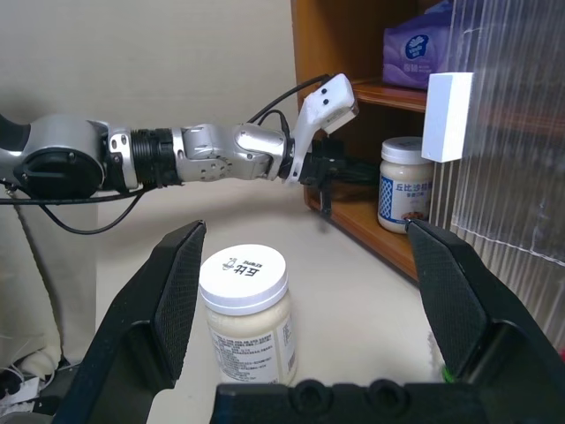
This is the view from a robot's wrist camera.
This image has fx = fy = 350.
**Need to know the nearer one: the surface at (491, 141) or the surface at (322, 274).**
surface at (491, 141)

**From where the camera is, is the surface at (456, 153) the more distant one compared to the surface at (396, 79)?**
No.

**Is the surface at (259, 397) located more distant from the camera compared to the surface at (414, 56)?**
No.

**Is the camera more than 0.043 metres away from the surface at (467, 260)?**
Yes.

